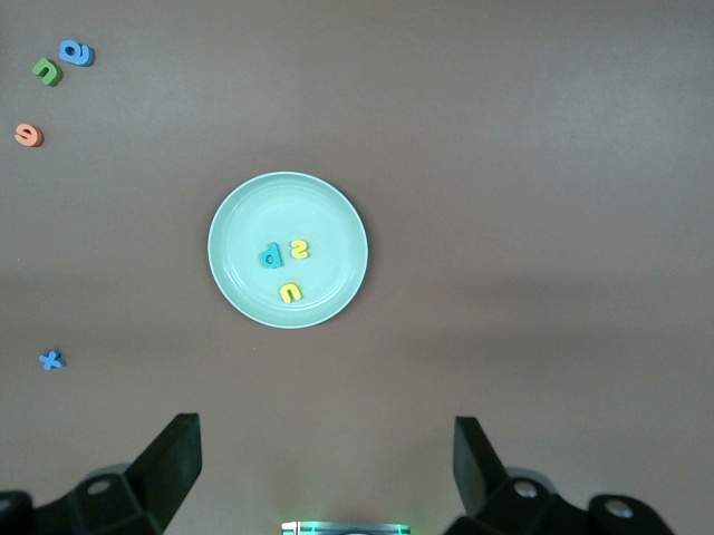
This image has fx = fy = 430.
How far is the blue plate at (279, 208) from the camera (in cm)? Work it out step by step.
Actual size ~ 19.8 cm
Opposite edges: (231, 193), (344, 306)
Apparent size = sqrt((344 - 231)**2 + (306 - 193)**2) = 160 px
Distance = focal length * actual size / apparent size = 430 * 19.8 / 160 = 53.2 cm
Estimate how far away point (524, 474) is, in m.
0.637
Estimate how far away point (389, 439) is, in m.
0.624
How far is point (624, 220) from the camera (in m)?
0.555
